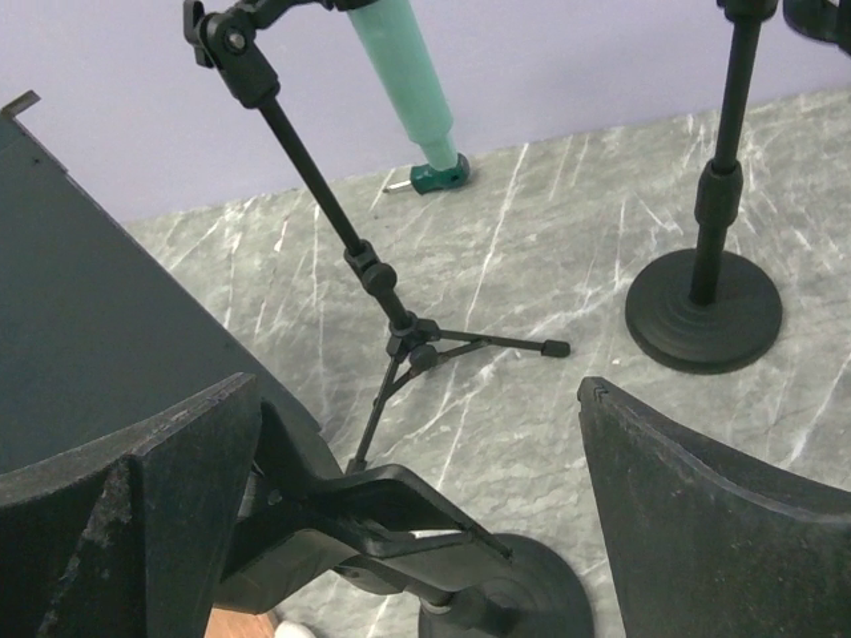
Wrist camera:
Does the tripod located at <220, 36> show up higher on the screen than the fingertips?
Yes.
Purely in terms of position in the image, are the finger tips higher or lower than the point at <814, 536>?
Higher.
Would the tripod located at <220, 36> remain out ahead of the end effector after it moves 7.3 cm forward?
Yes.
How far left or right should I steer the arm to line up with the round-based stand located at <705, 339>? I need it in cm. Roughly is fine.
right by 20
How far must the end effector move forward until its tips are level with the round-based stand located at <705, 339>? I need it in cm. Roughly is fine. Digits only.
18
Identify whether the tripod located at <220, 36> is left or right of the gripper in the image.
left
